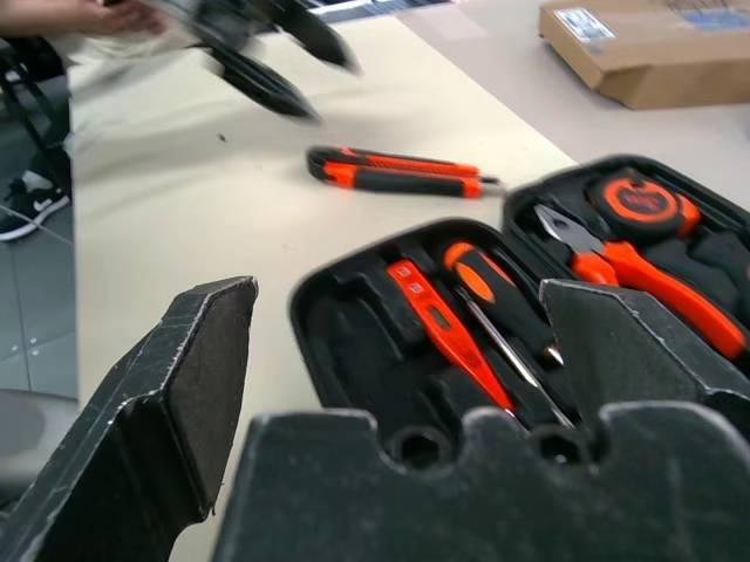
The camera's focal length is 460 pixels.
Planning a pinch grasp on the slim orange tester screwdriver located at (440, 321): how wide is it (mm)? 19 mm
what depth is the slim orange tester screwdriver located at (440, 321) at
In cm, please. 25 cm
